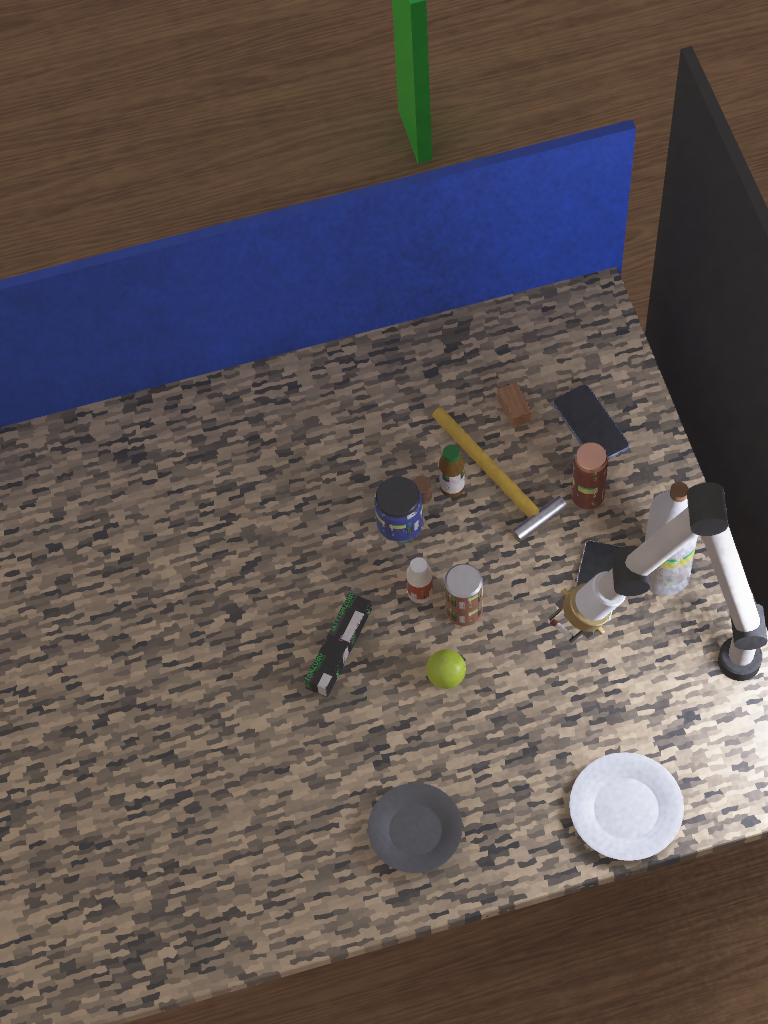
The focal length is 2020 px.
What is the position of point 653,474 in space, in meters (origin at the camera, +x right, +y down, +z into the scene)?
(0.494, -0.069, 3.697)

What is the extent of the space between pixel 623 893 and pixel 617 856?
97.1 cm

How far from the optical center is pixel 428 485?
3.657m

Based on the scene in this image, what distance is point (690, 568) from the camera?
11.593 feet

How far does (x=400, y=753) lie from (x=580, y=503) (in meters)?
0.573

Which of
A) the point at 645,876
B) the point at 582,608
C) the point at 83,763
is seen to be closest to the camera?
the point at 582,608

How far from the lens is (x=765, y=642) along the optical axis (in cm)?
336.7

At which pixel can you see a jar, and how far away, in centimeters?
(398, 509), 356.5 centimeters

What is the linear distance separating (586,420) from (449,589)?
0.489 meters

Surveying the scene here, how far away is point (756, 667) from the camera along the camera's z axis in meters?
3.470

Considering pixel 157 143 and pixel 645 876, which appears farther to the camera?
pixel 157 143

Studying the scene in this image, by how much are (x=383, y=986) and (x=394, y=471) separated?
1.166 metres

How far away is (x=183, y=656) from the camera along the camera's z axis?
3565 millimetres

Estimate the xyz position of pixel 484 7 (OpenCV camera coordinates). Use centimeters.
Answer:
(27.2, -136.5, 545.4)

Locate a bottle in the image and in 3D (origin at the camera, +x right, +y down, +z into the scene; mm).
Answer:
(419,581), at (62, 121, 3524)

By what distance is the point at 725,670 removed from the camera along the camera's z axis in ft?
11.424

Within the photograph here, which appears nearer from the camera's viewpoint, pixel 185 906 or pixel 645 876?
pixel 185 906

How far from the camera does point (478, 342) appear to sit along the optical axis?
151.56 inches

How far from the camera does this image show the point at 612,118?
5255 mm
